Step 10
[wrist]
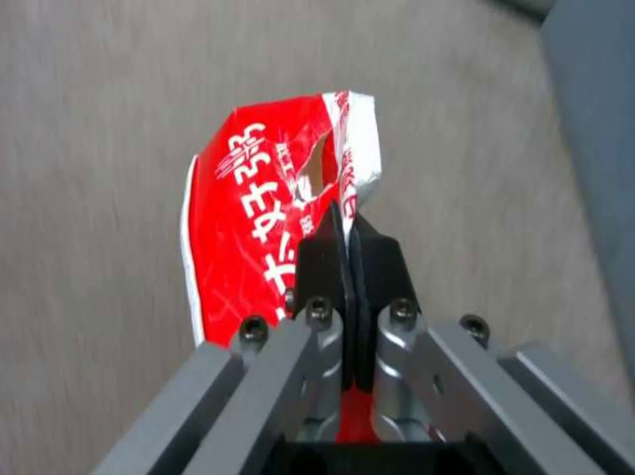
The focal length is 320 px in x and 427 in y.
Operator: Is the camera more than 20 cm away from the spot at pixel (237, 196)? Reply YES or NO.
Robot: NO.
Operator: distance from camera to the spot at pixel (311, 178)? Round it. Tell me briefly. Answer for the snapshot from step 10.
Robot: Roughly 15 cm.
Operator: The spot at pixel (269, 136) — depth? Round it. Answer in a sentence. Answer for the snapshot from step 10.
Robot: I'd estimate 16 cm.
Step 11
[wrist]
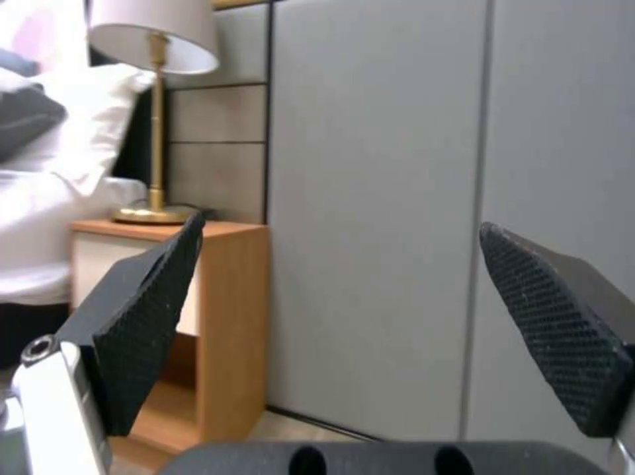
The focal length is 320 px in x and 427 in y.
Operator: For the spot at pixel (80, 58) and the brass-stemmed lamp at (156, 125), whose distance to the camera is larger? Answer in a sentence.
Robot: The farther one is the spot at pixel (80, 58).
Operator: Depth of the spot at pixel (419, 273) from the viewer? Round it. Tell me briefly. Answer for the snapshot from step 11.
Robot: Estimated at 81 cm.
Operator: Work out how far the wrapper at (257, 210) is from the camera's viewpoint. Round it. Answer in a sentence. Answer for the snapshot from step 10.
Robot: The depth is 15 cm.
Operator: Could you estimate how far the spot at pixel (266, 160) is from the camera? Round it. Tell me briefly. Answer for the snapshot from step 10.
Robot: Maybe 16 cm.
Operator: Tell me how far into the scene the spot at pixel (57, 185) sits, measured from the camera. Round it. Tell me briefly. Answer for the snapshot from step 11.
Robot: 75 cm.
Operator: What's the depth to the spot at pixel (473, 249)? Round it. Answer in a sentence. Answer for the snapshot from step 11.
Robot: It's about 77 cm away.
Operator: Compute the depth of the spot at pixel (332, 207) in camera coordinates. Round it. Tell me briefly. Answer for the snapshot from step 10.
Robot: 14 cm, roughly.
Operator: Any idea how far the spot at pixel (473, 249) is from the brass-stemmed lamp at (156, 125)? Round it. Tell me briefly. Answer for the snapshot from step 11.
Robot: About 84 cm.
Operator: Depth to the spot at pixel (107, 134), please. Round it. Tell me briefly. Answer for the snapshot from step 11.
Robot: Looks like 91 cm.
